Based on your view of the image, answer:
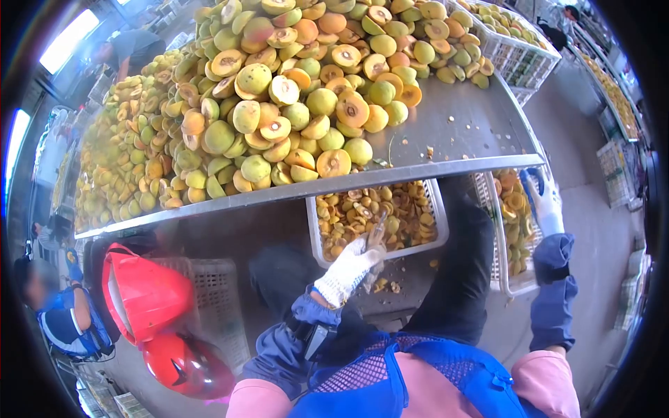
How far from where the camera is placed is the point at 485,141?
41.7 cm

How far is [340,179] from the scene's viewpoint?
1.277 ft

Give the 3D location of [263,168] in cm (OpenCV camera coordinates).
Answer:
(-13.2, -6.9, 38.3)

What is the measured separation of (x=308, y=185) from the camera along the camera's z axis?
38.9 centimetres

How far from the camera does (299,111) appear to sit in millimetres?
379

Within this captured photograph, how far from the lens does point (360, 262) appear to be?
1.075ft

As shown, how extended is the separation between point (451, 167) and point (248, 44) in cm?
48.6

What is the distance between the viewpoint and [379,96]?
1.365 ft

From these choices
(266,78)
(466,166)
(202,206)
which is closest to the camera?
(266,78)

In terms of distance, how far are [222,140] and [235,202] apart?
12.8 cm

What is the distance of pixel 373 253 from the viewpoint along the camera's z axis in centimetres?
34.2

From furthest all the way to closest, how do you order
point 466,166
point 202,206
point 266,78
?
point 202,206
point 466,166
point 266,78

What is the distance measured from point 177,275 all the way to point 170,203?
293 mm

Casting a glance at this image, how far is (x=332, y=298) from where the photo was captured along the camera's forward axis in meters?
0.32

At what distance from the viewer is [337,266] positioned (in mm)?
331

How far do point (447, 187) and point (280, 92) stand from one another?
2.504ft

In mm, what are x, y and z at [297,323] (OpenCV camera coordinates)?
(-59, 191, 309)

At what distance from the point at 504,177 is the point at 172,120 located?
1.19 m

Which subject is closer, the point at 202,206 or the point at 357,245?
the point at 357,245

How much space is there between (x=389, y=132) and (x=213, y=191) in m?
0.42

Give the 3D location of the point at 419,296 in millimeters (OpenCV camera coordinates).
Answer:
(319, 338, 707)

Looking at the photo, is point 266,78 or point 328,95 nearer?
point 266,78
